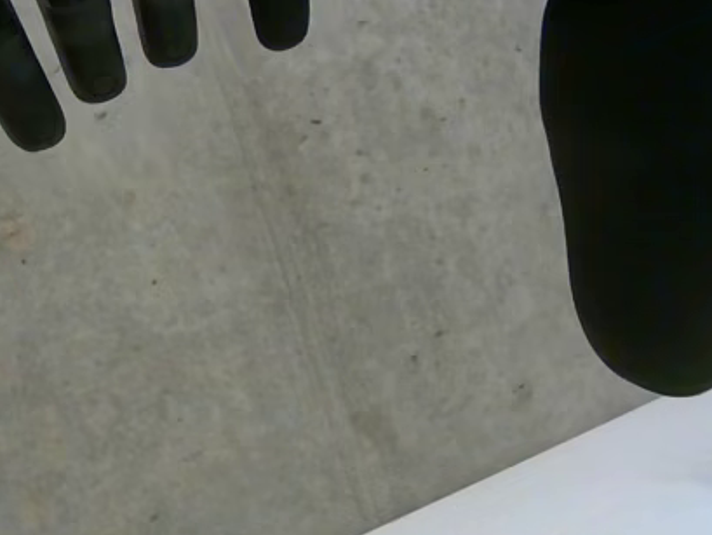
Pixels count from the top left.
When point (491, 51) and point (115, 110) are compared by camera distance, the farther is point (491, 51).
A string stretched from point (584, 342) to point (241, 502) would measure 43.3 centimeters.
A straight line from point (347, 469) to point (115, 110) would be 43.5 centimeters long.
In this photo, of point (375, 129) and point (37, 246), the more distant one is point (375, 129).
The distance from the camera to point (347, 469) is 71.4 centimeters.
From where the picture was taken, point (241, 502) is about 67.4 centimeters away.
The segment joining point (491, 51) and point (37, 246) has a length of 54.1 centimeters.
